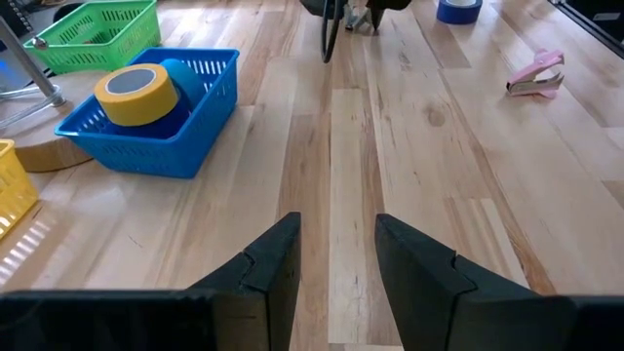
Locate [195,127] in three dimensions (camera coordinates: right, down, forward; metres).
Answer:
(-0.105, -0.047, 0.280)

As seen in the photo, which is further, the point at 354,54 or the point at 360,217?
the point at 354,54

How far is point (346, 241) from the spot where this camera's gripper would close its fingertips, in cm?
13.6

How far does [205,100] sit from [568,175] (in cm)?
33.0

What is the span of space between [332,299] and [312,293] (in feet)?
0.05

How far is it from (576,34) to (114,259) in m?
0.64

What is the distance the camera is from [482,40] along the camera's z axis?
464 millimetres

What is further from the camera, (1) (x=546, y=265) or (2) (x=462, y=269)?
(1) (x=546, y=265)

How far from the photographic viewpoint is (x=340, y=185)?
0.28m

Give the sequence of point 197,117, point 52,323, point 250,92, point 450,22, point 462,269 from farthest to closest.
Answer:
1. point 450,22
2. point 250,92
3. point 197,117
4. point 462,269
5. point 52,323

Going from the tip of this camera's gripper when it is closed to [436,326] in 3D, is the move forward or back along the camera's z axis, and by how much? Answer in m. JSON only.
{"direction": "back", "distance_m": 0.043}

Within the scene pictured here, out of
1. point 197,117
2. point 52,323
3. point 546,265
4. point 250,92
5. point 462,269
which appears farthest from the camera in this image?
point 250,92

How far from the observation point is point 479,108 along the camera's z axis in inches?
13.75

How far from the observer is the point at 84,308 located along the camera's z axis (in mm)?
35

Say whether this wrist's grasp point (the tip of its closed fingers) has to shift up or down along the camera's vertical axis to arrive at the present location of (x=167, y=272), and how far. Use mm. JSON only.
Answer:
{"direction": "down", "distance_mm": 49}

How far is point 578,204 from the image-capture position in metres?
0.25

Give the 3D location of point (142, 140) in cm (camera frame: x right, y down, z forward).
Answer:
(-13.8, -3.2, 25.4)

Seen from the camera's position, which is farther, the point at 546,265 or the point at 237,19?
the point at 237,19

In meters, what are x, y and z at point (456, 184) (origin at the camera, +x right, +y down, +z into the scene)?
(0.124, 0.004, 0.274)

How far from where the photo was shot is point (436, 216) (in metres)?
0.25

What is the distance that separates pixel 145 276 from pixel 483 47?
1.640ft

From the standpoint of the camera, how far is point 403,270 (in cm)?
8.3

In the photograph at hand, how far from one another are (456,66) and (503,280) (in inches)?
16.45

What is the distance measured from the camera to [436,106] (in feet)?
1.17

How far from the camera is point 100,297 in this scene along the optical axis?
3.5cm

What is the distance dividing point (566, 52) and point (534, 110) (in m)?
0.17

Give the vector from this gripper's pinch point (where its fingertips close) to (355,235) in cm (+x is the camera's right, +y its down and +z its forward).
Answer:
(2.2, 2.4, 13.5)
